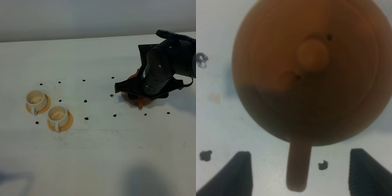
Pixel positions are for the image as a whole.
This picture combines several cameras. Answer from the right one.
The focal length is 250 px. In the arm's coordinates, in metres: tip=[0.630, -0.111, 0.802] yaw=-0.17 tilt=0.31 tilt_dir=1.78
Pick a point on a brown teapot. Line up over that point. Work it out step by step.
Brown teapot: at (316, 69)
Going straight down, the gripper lands at: (298, 160)
Error right in the picture ≈ 0.009 m
Error up in the picture ≈ 0.044 m
Picture right, in the arm's axes = (cos(yaw), sin(yaw)) = (cos(-0.17), sin(-0.17)) = (0.986, -0.169)
Picture up, in the arm's axes = (-sin(yaw), cos(yaw)) = (0.169, 0.986)
Move = error right × picture right + error up × picture up = 0.009 × (0.986, -0.169) + 0.044 × (0.169, 0.986) = (0.016, 0.042) m
Goal = tip + move = (0.630, -0.111) + (0.016, 0.042) = (0.646, -0.069) m
Distance to move = √(0.016² + 0.042²) = 0.045 m
Lined up before the move (within 0.02 m)? 0.045 ≥ 0.02, so no
